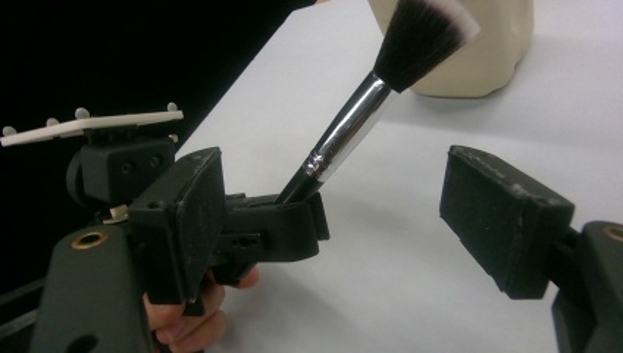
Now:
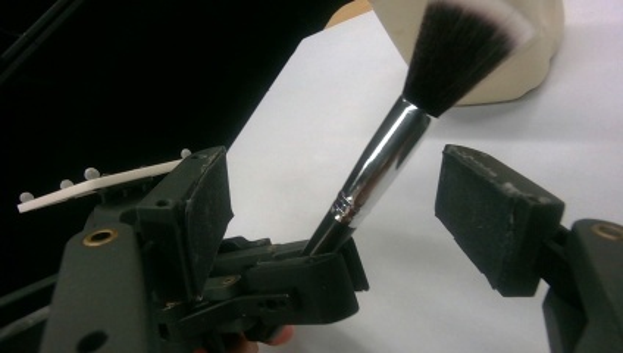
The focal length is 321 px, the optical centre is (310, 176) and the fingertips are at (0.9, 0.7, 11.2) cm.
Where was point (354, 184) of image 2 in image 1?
[325, 144]
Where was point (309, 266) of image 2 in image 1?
[280, 211]
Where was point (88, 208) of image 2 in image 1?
[75, 147]
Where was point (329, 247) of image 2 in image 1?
[299, 198]
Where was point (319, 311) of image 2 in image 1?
[285, 250]
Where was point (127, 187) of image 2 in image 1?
[113, 132]
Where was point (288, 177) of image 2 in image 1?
[267, 146]
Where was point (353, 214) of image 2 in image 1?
[322, 169]
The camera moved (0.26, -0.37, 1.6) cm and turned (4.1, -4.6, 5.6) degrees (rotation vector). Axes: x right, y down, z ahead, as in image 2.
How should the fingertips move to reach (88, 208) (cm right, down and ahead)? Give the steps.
In image 1: (75, 147)
Lens distortion: small
Corrected for the turn = (75, 147) rotated by (-4.1, 4.6, -5.6) degrees = (112, 192)
Shift in x = 112 - 88 = 24 px
Pixels from centre = 112 - 310 = -198 px
Depth = (focal length * move right - pixels from centre * move ahead) / shift = (321 * 0.26 - (-198) * 1.6) / 24 = (83.46 - (-316.8)) / 24 = 400.26 / 24 = 16.7 cm
Right of the camera ≈ -11.7 cm
Down from the camera ≈ 1.7 cm
Offset = (right, down, depth) - fingertips = (-11.7, 1.7, 16.7) - (0.9, 0.7, 11.2) = (-12.6, 1.0, 5.5) cm
Would the fingertips close on that exact spot? no
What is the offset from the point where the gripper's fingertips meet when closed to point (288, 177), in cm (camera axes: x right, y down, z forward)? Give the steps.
In image 1: (267, 146)
Lens distortion: small
Corrected for the turn = (267, 146) rotated by (-4.1, 4.6, -5.6) degrees = (292, 172)
Shift in y = 172 - 177 = -5 px, too small to triangulate
Depth by eye ≈ 34.9 cm
Right of the camera = (x - centre x) * depth / focal length = (288 - 310) * 34.9 / 321 = -2.4 cm
Down from the camera = (y - centre y) * depth / focal length = (177 - 176) * 34.9 / 321 = 0.1 cm
Offset = (right, down, depth) - fingertips = (-2.4, 0.1, 34.9) - (0.9, 0.7, 11.2) = (-3.3, -0.6, 23.7) cm
Would the fingertips close on that exact spot? no
